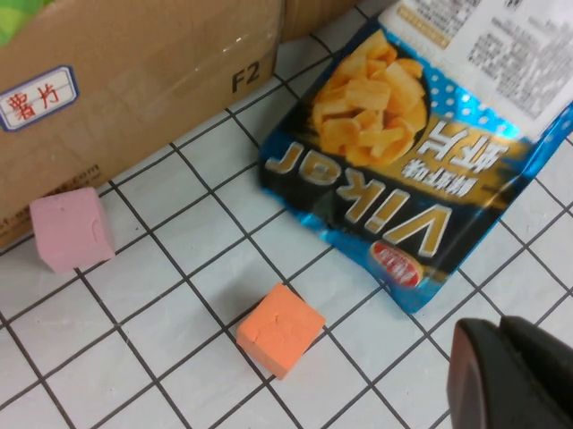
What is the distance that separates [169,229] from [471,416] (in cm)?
26.9

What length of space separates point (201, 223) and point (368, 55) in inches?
6.14

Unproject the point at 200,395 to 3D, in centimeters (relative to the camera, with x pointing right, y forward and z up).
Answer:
(-4.7, 30.2, -9.7)

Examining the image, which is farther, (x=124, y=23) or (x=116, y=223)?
(x=116, y=223)

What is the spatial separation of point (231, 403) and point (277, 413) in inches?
1.04

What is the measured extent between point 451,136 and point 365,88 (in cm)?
6.3

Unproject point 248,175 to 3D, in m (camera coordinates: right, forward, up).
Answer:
(-0.024, 0.362, 0.031)

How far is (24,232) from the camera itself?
1.082 feet

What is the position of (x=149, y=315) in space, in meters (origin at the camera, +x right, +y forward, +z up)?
(-0.079, 0.318, -0.055)

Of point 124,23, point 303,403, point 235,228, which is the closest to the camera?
point 124,23

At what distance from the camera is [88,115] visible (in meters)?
0.280

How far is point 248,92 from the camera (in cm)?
38.7

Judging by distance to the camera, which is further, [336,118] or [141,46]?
[336,118]

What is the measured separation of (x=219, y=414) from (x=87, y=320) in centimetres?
9.4

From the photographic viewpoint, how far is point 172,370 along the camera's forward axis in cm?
30.7

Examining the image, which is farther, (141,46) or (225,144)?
(225,144)

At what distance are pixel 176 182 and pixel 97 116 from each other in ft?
0.265

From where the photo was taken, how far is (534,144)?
1.066 ft

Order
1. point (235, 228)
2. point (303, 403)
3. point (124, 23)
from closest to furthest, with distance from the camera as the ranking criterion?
1. point (124, 23)
2. point (303, 403)
3. point (235, 228)

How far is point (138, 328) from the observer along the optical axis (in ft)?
1.032

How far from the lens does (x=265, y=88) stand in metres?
0.392

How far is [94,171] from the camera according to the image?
32.7 centimetres

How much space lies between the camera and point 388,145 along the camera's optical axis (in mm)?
340
